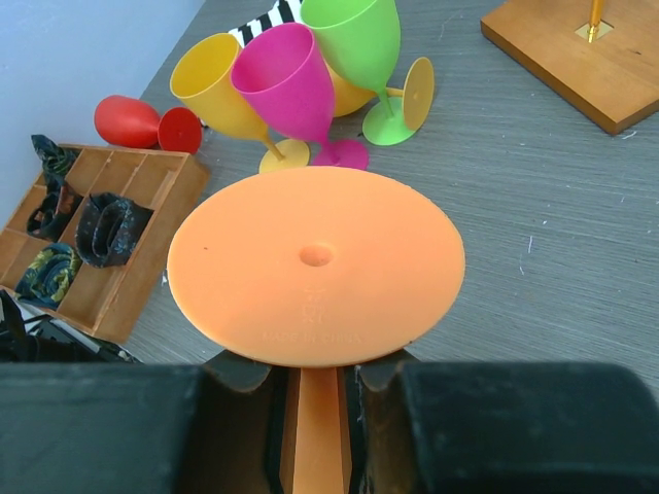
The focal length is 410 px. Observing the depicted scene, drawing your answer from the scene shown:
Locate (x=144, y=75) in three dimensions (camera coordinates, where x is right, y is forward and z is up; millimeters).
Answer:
(-363, 812, 356)

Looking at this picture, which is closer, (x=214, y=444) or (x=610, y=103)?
(x=214, y=444)

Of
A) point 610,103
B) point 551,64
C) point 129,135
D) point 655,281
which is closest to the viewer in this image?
point 655,281

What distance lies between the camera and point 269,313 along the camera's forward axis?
0.088 m

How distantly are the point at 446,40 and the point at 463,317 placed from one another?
14.08 inches

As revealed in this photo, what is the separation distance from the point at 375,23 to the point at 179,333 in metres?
0.389

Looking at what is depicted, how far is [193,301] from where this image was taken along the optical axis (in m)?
0.089

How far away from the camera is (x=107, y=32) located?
73.8 cm

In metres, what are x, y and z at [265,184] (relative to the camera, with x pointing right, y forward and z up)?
(-0.018, 0.126, 0.021)

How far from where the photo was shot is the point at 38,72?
67.0 centimetres

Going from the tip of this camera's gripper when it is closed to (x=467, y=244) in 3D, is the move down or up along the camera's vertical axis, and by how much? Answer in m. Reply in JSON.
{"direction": "up", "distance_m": 0.025}

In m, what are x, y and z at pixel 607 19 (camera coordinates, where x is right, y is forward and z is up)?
(0.283, 0.401, 0.233)

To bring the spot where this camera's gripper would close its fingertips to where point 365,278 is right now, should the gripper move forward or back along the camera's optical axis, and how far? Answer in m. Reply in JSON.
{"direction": "back", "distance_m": 0.053}

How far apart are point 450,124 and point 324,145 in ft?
0.467

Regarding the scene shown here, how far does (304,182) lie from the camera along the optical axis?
5.00 inches

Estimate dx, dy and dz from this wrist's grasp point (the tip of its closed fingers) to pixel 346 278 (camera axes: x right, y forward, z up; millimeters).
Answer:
(8, -53, 11)

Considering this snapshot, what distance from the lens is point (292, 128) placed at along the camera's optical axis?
383 mm

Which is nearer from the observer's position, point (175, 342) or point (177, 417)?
point (177, 417)

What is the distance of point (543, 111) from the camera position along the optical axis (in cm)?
40.9

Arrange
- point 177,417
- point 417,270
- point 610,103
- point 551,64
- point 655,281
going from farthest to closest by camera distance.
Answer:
point 551,64
point 610,103
point 655,281
point 417,270
point 177,417

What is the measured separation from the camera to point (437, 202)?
1.364ft

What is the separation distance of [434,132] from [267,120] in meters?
0.192

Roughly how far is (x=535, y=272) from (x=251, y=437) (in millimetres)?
352

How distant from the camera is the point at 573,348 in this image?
0.314m

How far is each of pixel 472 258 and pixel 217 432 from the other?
1.194ft

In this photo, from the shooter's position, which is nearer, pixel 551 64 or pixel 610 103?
pixel 610 103

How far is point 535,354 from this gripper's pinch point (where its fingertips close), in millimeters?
253
